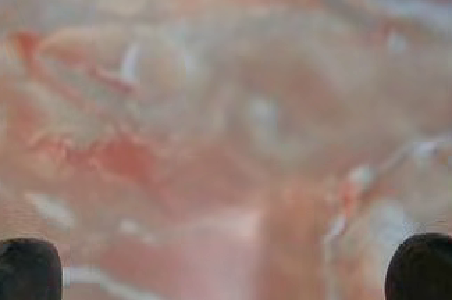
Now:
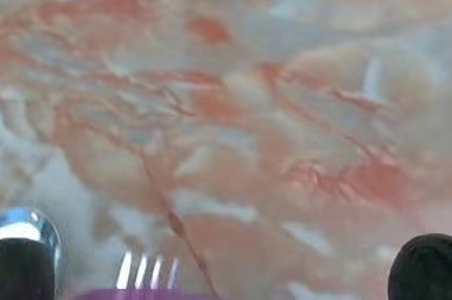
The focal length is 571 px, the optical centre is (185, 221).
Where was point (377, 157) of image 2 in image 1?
[127, 136]
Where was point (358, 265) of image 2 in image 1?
[100, 238]
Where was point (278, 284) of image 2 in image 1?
hidden
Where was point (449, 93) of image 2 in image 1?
[199, 83]
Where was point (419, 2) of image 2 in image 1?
out of view
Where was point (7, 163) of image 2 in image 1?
out of view
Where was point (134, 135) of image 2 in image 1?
out of view
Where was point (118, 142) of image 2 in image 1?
out of view
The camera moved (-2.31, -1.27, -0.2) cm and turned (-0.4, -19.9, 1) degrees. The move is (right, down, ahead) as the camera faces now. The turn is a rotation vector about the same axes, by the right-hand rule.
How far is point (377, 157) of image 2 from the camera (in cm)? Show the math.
Same point in image 1: (127, 136)
Lens distortion: small
With the camera's turn undone = (127, 136) rotated by (0.4, 19.9, -1) degrees = (327, 129)
Disparity in x = 327 - 377 = -50 px
Pixels from centre = 327 - 185 = 142 px
Depth = (focal length * move right - pixels from centre * move ahead) / disparity = (571 * (-2.31) - 142 * (-0.2)) / (-50) = (-1319.01 - (-28.4)) / (-50) = -1290.61 / (-50) = 25.8 cm
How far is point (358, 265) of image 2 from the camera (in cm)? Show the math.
Same point in image 1: (100, 238)
Lens distortion: small
With the camera's turn undone = (100, 238) rotated by (0.4, 19.9, -1) degrees = (301, 234)
Disparity in x = 301 - 358 = -57 px
Pixels from centre = 301 - 185 = 116 px
Depth = (focal length * move right - pixels from centre * move ahead) / disparity = (571 * (-2.31) - 116 * (-0.2)) / (-57) = (-1319.01 - (-23.2)) / (-57) = -1295.81 / (-57) = 22.7 cm
